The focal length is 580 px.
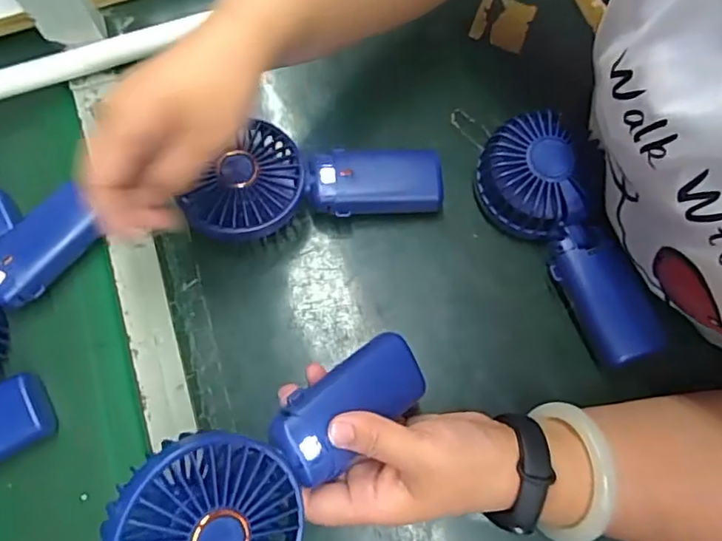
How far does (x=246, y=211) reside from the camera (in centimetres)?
38.0

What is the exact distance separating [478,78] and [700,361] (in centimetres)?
26.5

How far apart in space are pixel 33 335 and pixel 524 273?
1.183ft

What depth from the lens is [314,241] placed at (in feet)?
1.37

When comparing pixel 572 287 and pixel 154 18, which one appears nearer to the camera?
pixel 572 287

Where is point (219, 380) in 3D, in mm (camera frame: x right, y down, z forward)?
(-94, 73, 384)

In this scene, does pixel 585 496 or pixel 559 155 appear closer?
pixel 585 496

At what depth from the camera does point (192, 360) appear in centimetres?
38.7

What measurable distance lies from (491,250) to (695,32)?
0.20 metres

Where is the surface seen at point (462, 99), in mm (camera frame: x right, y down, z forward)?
(81, -137, 460)

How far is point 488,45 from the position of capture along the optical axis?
1.545ft

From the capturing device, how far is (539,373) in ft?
1.26

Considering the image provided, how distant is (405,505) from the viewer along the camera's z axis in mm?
291

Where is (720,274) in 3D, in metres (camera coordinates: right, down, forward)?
(0.168, 0.002, 0.269)

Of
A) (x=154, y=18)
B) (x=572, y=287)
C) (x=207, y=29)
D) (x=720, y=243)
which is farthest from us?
(x=154, y=18)

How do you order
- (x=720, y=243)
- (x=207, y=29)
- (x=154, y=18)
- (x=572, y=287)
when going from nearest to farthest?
(x=720, y=243) → (x=207, y=29) → (x=572, y=287) → (x=154, y=18)

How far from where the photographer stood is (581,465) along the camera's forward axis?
31.7cm

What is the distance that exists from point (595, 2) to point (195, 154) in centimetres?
38.4

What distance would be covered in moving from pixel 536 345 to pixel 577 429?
7.6cm

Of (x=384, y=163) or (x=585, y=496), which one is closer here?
(x=585, y=496)

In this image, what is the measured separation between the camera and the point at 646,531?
30.9cm

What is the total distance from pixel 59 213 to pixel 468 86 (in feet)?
1.06

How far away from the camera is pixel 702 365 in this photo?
0.39m
